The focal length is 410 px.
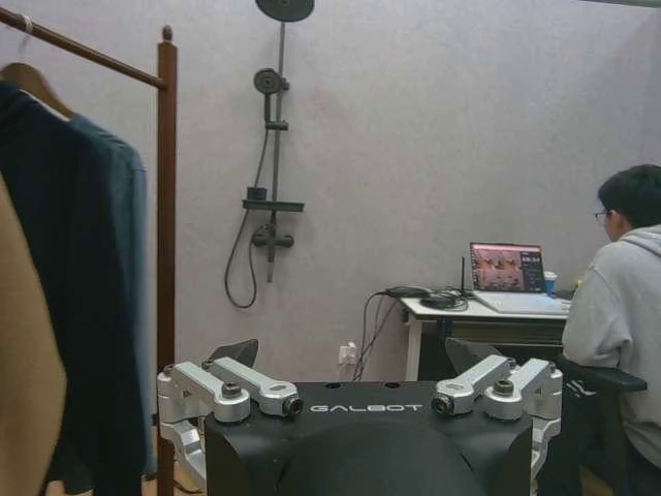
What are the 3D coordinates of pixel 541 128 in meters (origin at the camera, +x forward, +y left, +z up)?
(1.978, -1.021, 0.609)

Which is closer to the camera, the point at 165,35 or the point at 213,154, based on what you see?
the point at 165,35

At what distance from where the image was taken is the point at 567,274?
206.9 cm

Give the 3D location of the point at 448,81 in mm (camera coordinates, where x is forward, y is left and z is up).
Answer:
(1917, -549, 814)

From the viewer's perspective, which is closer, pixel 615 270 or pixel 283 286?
pixel 615 270

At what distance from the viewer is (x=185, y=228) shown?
1.89 meters

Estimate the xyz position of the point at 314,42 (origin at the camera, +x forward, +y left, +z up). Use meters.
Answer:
(1.850, 0.082, 0.960)

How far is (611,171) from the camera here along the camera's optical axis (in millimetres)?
2003

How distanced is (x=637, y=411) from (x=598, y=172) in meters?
1.39

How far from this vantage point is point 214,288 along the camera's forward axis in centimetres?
192.2

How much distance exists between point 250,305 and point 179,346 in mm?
381

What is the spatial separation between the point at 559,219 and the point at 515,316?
2.603 ft

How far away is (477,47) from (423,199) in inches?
29.86

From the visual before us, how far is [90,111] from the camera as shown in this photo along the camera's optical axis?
1.80 metres

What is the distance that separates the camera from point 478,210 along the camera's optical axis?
6.541 feet

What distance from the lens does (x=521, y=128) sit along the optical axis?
197.0 cm

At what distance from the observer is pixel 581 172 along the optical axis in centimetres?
201.9

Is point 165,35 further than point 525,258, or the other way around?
point 525,258

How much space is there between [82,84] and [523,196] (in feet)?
6.93

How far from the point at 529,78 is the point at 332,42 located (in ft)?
3.15

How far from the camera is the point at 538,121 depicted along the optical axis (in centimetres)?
197.4
